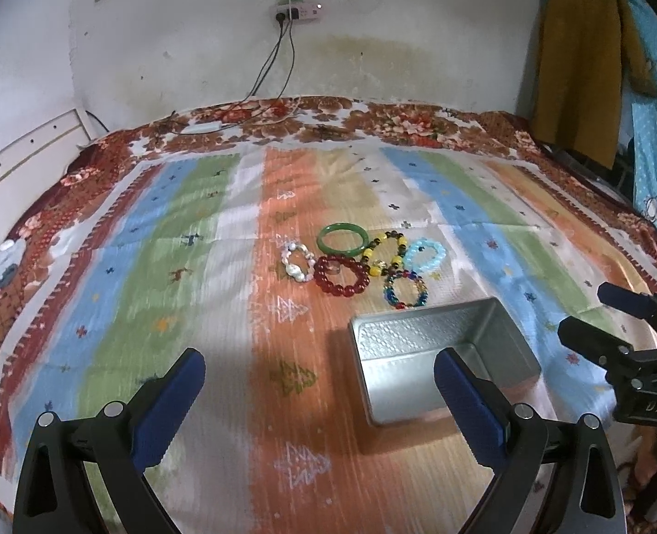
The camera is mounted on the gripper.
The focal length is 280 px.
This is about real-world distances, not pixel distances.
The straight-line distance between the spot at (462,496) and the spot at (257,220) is 18 in.
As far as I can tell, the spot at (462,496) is 6 in from the camera.
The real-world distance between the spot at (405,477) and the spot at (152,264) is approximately 16 in.
